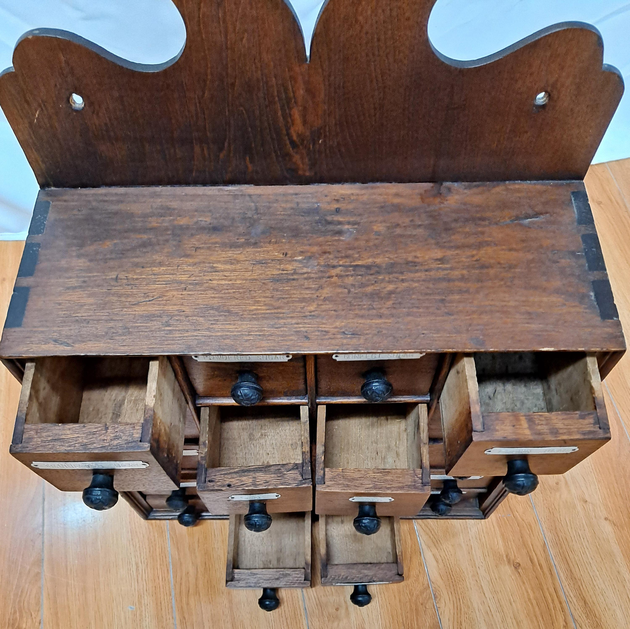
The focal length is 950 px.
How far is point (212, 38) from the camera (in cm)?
59.4
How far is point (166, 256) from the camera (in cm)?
63.6
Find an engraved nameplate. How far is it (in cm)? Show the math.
Location: (89, 464)
Opposite edges: (31, 464), (148, 464)
Apparent size = 148 - 31 = 117 px
True size: about 7.5 cm
Depth = focal length * true size / apparent size = 950 * 7.5 / 117 = 60.9 cm
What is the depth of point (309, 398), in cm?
68.5
